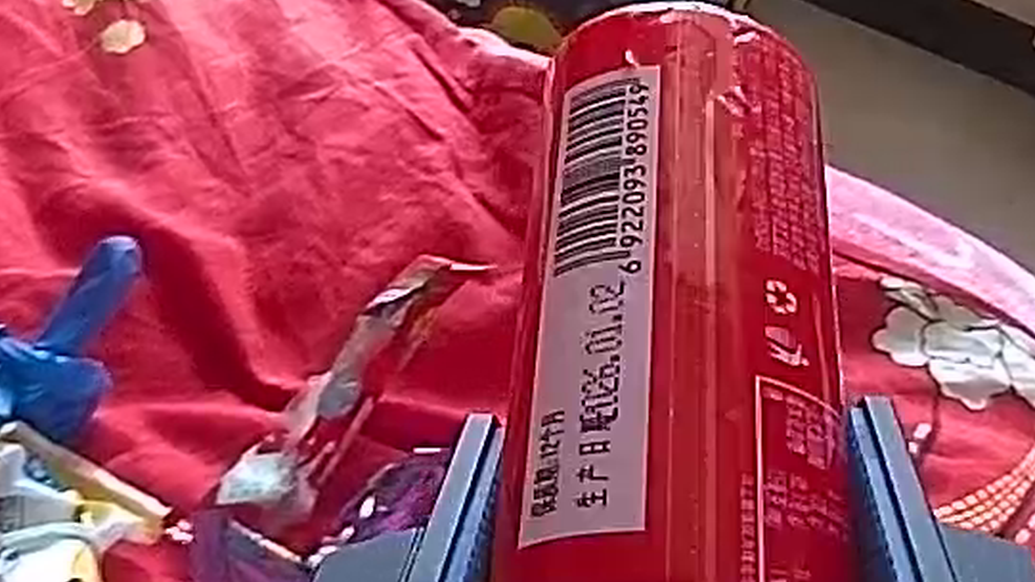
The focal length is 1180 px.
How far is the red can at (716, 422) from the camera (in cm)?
11.0
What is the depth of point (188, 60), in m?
0.38
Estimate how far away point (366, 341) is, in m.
0.28
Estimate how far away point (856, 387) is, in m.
0.36
